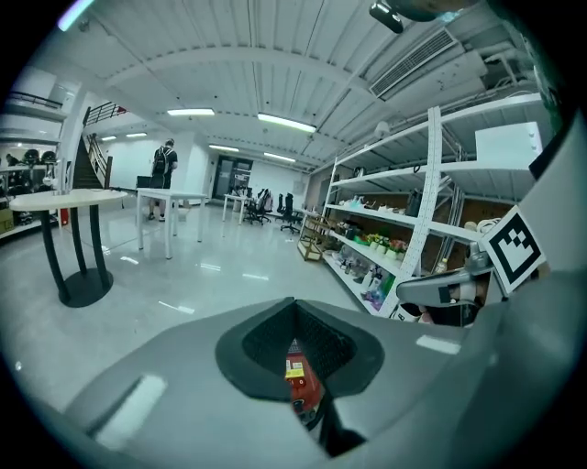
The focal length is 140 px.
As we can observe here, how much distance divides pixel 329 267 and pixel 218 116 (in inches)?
179.54

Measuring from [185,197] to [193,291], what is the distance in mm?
1111

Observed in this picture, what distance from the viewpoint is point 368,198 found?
7.401 ft

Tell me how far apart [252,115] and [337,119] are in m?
2.091

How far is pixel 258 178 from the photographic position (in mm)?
5241

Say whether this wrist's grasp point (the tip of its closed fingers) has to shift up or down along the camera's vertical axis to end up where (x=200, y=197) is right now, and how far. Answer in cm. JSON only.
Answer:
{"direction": "up", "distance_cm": 53.6}

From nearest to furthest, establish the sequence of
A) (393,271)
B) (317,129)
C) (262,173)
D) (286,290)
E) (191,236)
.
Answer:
(393,271), (286,290), (191,236), (317,129), (262,173)

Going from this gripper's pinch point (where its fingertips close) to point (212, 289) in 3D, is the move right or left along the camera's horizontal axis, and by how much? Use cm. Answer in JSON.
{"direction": "left", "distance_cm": 73.7}

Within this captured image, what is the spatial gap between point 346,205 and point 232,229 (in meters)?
2.521

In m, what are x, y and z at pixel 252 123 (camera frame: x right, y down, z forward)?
(-1.055, -2.937, 3.106)

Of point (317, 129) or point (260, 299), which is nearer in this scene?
point (260, 299)

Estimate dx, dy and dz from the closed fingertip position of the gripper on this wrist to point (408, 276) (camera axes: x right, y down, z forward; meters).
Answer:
(0.837, 0.273, 0.685)

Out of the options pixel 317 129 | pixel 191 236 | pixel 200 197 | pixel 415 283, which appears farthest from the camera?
pixel 317 129

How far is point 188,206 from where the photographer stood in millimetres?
4278

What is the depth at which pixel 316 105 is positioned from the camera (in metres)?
2.108

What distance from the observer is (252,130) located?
3550 mm

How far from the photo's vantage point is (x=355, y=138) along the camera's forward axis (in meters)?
2.952

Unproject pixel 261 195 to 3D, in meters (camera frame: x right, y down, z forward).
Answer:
(-0.974, -1.168, 4.379)

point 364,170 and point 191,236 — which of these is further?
point 191,236

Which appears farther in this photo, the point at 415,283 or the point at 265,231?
the point at 265,231

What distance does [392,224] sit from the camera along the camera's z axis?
1.644 m

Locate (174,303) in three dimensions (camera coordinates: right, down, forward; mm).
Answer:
(-897, 559, 797)

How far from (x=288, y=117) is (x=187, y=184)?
12.982 feet

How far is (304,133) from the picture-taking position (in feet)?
10.769

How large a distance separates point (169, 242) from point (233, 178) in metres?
4.703

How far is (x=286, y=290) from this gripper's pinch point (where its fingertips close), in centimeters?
140.6

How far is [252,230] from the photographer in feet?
11.546
